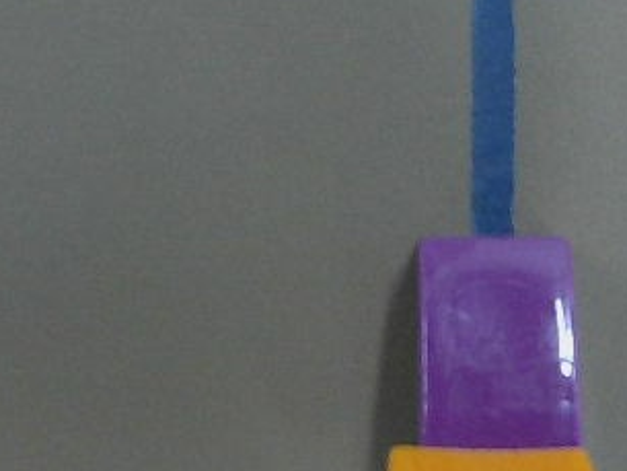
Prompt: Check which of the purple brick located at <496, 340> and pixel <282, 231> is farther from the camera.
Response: Pixel <282, 231>.

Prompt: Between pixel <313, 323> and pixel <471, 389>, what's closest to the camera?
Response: Pixel <471, 389>.

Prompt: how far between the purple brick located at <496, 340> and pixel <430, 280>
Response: Roughly 0.018 m.

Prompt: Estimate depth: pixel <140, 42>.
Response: Roughly 0.218 m.

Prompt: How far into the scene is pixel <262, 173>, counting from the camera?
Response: Roughly 0.216 m.

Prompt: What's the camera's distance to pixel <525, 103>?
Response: Roughly 0.209 m.

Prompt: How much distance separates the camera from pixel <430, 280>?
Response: Roughly 0.191 m.

